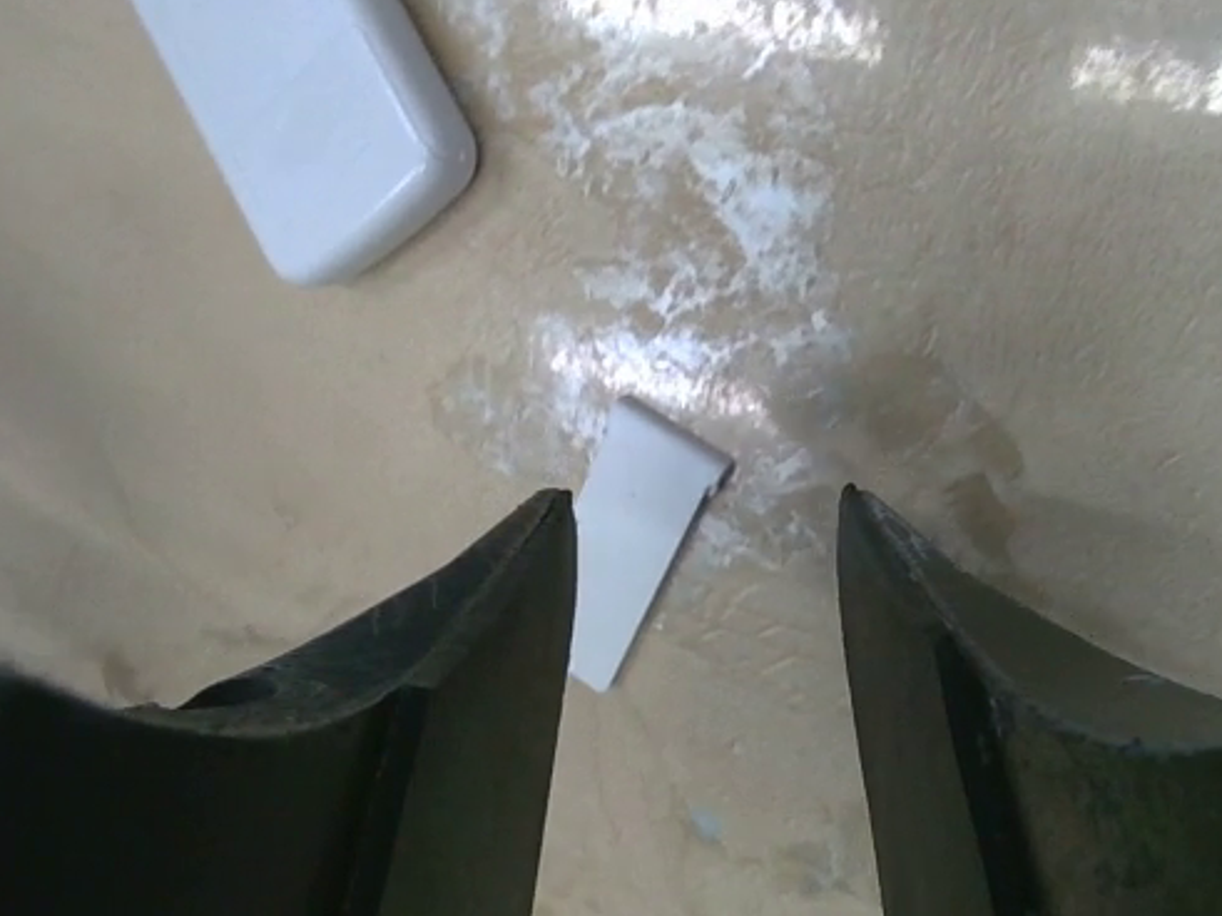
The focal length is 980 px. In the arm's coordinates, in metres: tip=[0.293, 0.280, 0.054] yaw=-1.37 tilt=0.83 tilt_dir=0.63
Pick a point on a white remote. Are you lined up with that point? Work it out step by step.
White remote: pixel (334, 130)
Where the gripper would land if it went straight down: (794, 460)
Error right in the image ≈ -0.089 m
Error up in the image ≈ 0.063 m
Image right, in the arm's axes = (cos(yaw), sin(yaw)) = (cos(-1.37), sin(-1.37)) = (0.199, -0.980)
Image up, in the arm's axes = (-sin(yaw), cos(yaw)) = (0.980, 0.199)
Move = error right × image right + error up × image up = -0.089 × (0.199, -0.980) + 0.063 × (0.980, 0.199) = (0.044, 0.100) m
New position = tip + move = (0.293, 0.280) + (0.044, 0.100) = (0.337, 0.380) m
Distance to move = √(0.044² + 0.100²) = 0.109 m
Lined up (within 0.02 m)? 0.109 ≥ 0.02, so no
